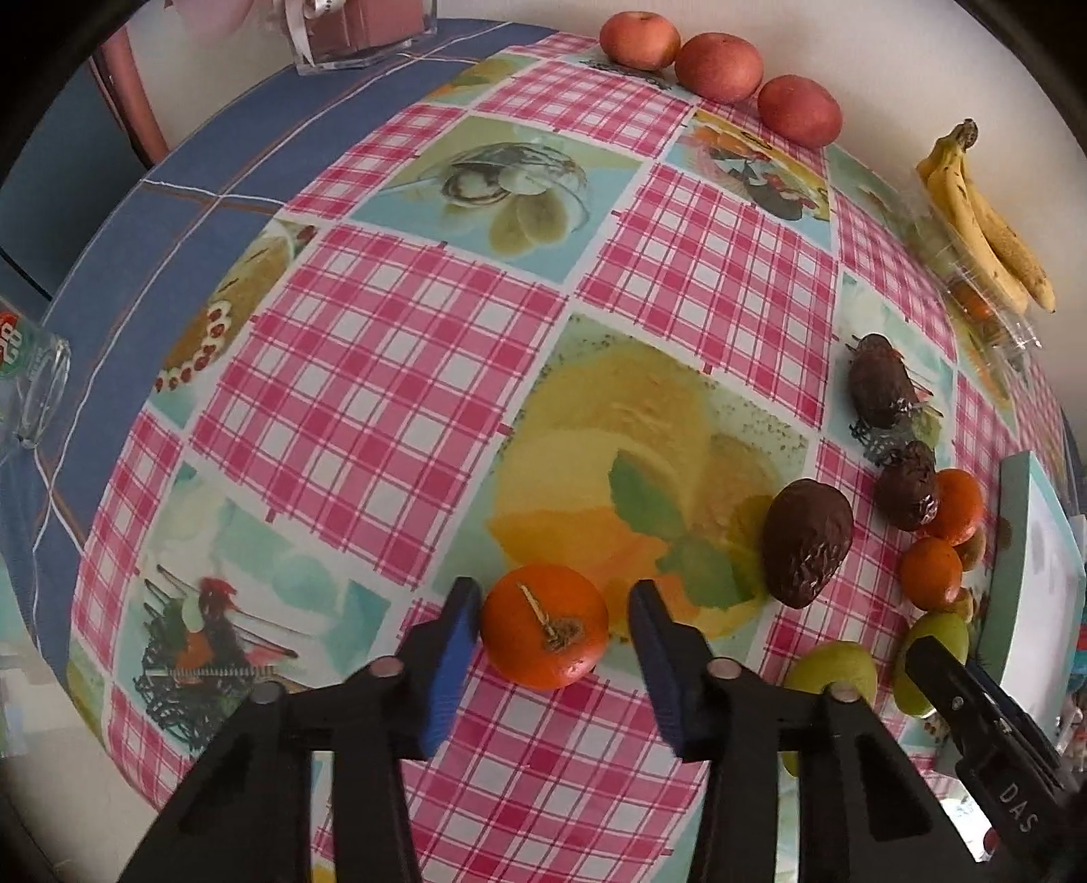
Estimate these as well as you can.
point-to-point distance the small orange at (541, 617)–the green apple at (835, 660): 10.2 cm
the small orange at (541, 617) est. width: 3.4 cm
